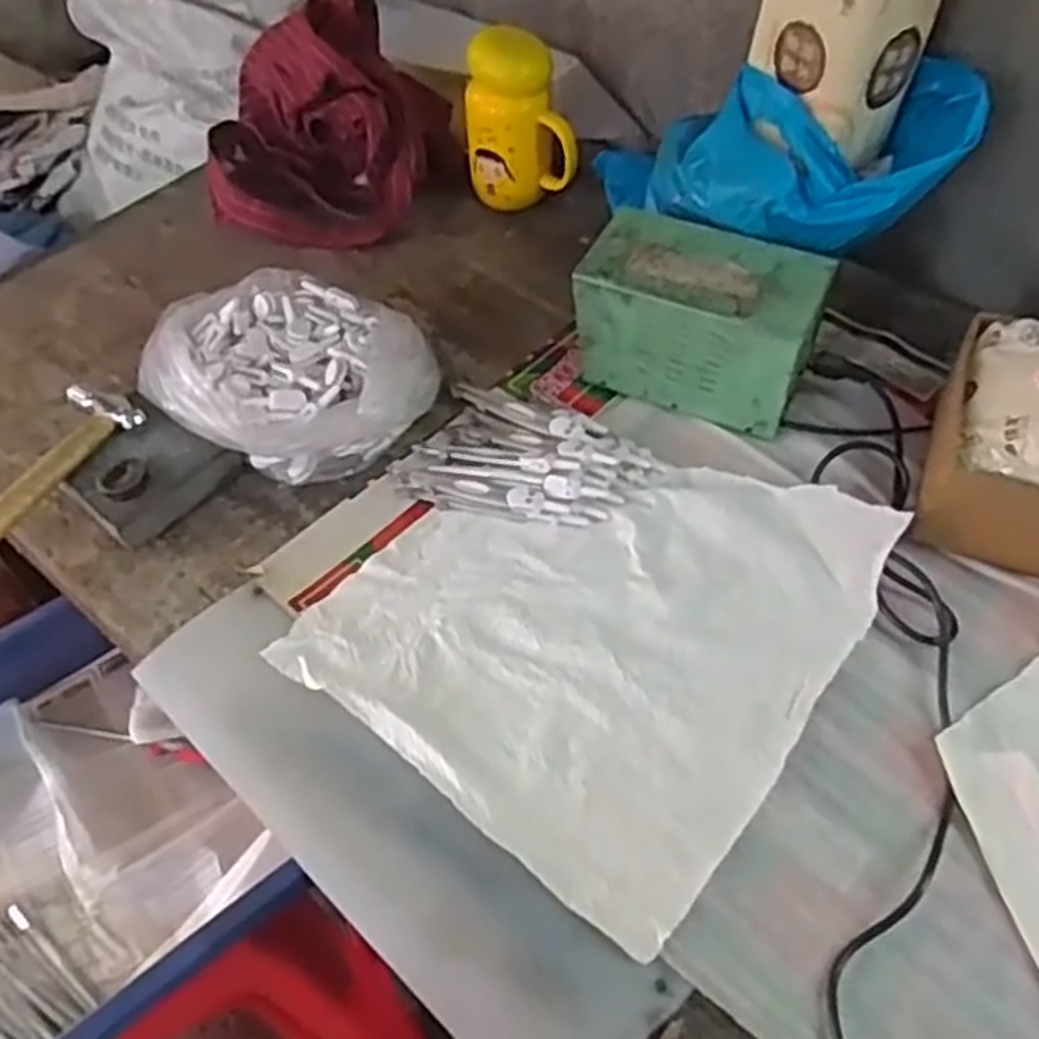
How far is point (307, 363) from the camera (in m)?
0.640
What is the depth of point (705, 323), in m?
0.620
